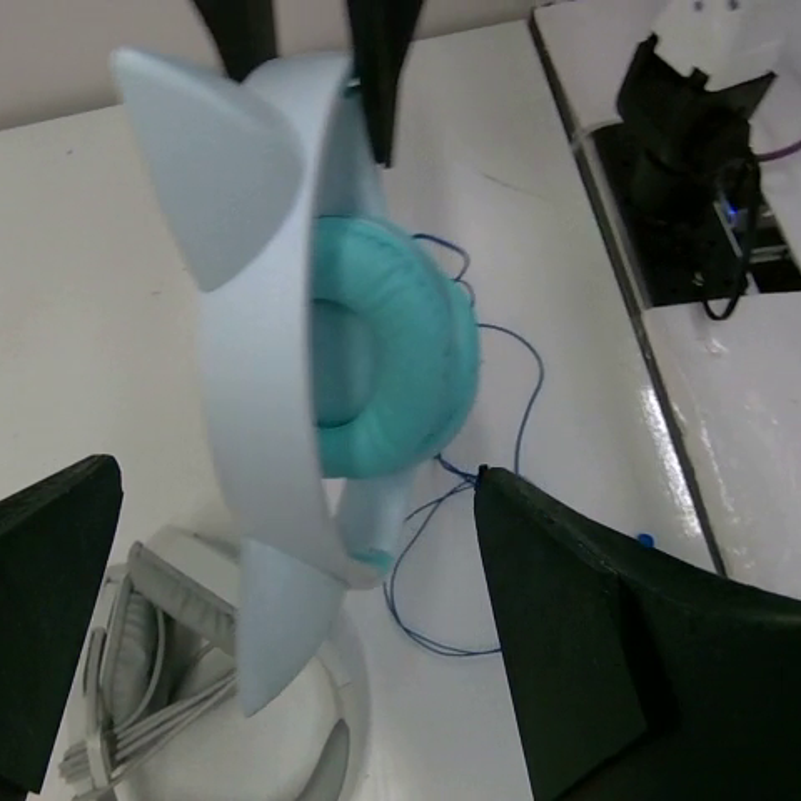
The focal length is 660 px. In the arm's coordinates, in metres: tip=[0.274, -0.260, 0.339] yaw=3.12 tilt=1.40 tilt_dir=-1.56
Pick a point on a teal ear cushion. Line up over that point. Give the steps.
Teal ear cushion: at (371, 271)
Going straight down, the gripper lands at: (304, 496)
Offset right in the picture: about 0.020 m
Offset up in the picture: about 0.062 m
Picture right, in the arm's axes = (cos(yaw), sin(yaw)) = (cos(3.12), sin(3.12)) = (-1.000, 0.022)
Picture up, in the arm's axes = (-sin(yaw), cos(yaw)) = (-0.022, -1.000)
Move = offset right * picture right + offset up * picture up = 0.020 * (-1.000, 0.022) + 0.062 * (-0.022, -1.000) = (-0.021, -0.062) m
New position = tip + move = (0.274, -0.260) + (-0.021, -0.062) = (0.253, -0.322) m
Length of the move = sqrt((-0.021)^2 + (-0.062)^2) = 0.065 m
Already lined up (within 0.02 m)? 0.065 >= 0.02, so no
